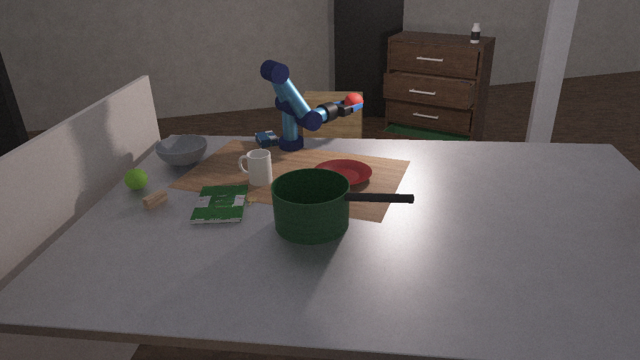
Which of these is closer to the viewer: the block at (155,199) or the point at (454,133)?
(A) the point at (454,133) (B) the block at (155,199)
(B)
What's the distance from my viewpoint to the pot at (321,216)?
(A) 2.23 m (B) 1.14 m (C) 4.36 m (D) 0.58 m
(B)
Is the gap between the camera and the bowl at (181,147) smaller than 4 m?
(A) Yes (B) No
(A)
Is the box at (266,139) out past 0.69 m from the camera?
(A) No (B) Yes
(B)
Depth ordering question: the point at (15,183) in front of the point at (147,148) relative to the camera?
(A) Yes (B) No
(A)
